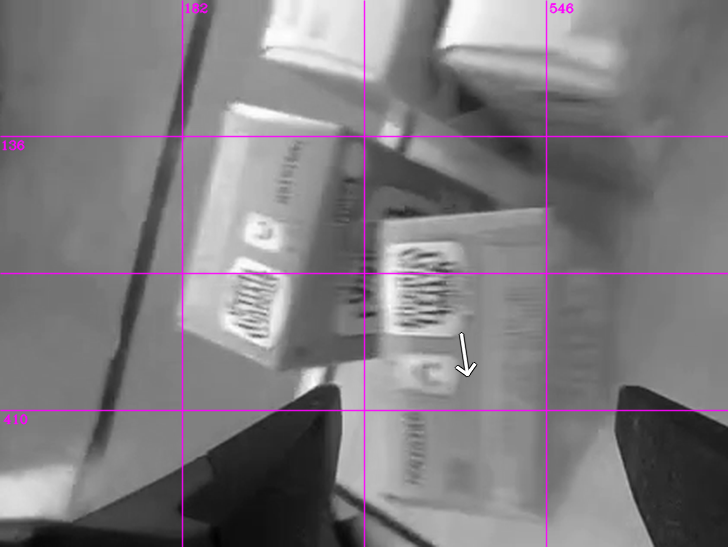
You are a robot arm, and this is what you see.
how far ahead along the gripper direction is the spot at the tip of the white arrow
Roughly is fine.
0.01 m.

